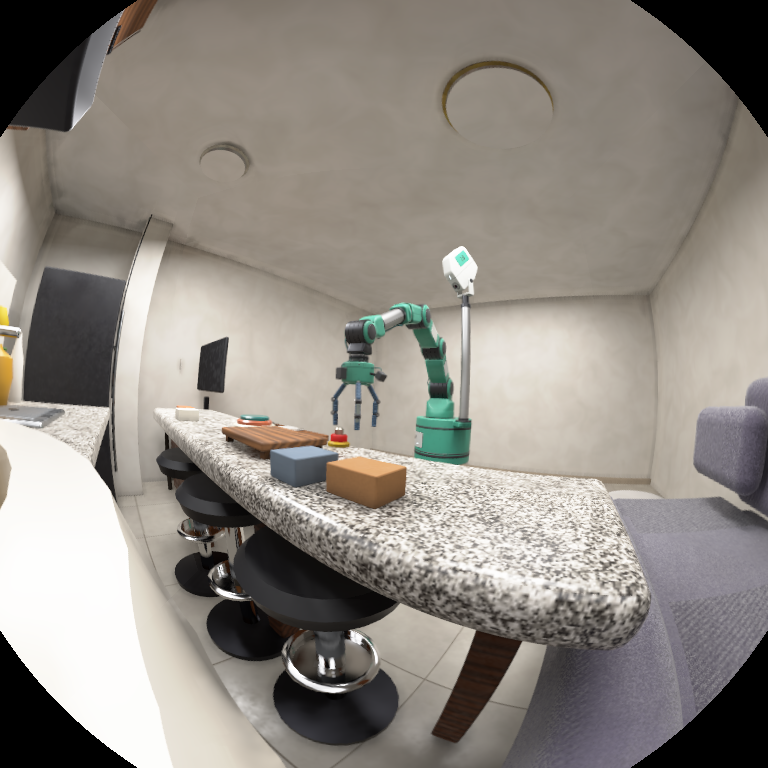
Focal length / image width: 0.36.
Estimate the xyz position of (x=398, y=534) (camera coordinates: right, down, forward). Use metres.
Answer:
(0.016, 0.171, 0.280)

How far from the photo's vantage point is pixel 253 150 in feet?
4.10

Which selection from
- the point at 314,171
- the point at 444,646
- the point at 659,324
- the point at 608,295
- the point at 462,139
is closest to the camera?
the point at 444,646

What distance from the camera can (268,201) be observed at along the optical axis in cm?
186.7

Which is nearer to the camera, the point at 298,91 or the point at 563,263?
the point at 298,91

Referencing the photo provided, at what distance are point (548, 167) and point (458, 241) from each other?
4.268 ft

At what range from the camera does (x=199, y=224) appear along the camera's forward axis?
2.01 meters

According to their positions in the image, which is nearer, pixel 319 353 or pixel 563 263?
pixel 563 263

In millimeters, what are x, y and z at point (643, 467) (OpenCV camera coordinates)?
(3619, 1165, 2488)

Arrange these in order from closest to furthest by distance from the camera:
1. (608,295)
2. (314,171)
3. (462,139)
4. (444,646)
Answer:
(444,646) < (462,139) < (314,171) < (608,295)

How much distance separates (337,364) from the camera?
4497 millimetres

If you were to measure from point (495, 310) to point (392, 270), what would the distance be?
1.83 meters

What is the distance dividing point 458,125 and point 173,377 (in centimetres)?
334.6

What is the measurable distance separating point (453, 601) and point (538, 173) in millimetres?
2289

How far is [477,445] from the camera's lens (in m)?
4.06

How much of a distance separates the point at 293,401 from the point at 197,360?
1514 mm

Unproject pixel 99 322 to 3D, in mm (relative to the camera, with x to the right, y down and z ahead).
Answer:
(-2097, -453, 1206)

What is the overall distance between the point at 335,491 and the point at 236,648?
3.441 ft

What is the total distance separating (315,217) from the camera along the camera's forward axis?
217.4 cm

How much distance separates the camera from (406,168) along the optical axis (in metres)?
1.53

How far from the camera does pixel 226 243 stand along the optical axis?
97.33 inches

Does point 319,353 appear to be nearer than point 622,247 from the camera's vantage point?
No

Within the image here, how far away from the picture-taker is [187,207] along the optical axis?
1.70m
